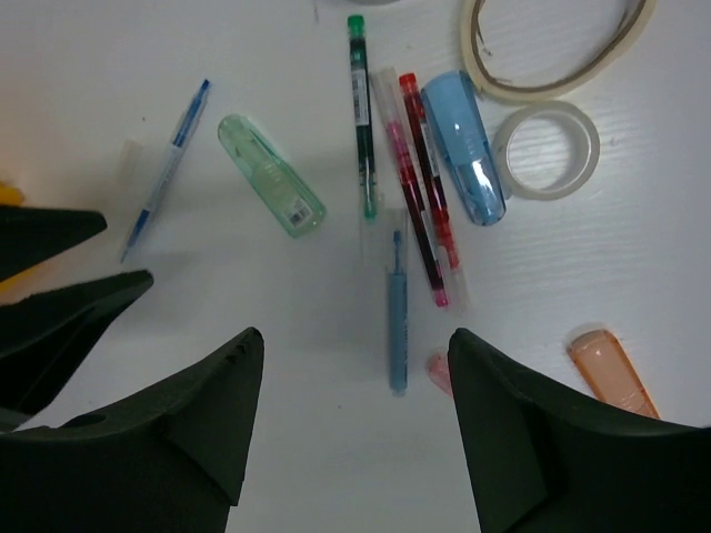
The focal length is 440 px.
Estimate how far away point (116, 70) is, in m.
0.277
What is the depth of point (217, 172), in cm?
27.8
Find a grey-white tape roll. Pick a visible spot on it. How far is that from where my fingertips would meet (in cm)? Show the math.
Where the fingertips would meet: pixel (355, 338), depth ≈ 14.9 cm
Grey-white tape roll: pixel (561, 111), depth ≈ 22.5 cm
Forward = object depth − fingertip depth = 22.5 − 14.9 = 7.6 cm
Right of the fingertips ≈ 10.6 cm
Down from the fingertips ≈ -10.5 cm
Total distance = √(forward² + right² + down²) = √(7.6² + 10.6² + (-10.5)²) = 16.7 cm
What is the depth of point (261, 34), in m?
0.255
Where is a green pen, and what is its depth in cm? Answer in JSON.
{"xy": [357, 22], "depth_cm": 23.8}
